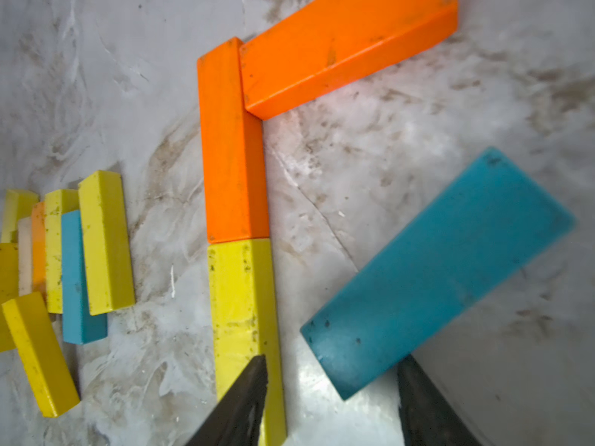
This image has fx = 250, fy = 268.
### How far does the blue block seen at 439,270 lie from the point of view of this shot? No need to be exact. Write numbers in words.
Eight centimetres.

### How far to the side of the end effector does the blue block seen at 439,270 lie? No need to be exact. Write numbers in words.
Right: three centimetres.

